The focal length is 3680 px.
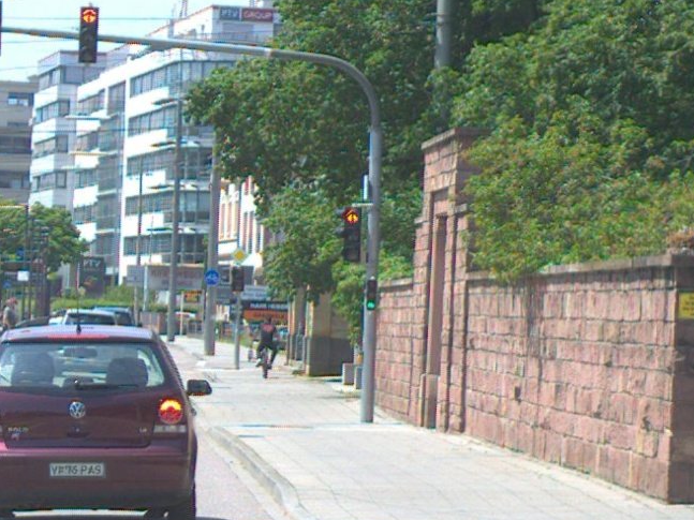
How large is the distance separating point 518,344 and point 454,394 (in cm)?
777

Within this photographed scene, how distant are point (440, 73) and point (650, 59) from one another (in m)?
11.3

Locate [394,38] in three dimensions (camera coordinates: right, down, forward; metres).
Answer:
(0.82, -3.79, 63.39)

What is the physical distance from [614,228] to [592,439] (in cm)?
230

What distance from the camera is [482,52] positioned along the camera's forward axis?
63407 mm

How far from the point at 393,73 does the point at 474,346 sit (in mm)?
7490

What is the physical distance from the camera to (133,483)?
24185mm

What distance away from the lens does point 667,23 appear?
5326 centimetres

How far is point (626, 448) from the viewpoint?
33.3 metres

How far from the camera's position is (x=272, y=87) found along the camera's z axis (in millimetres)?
65167

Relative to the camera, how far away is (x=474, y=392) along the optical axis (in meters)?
46.9

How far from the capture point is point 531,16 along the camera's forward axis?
215 feet

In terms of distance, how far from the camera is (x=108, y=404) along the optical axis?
24129 millimetres

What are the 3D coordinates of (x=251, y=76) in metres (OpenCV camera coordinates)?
(-1.69, -3.21, 65.00)

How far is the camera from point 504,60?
59082 mm

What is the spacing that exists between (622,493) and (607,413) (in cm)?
494

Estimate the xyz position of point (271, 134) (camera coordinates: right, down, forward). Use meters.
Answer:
(-1.37, -2.27, 66.91)
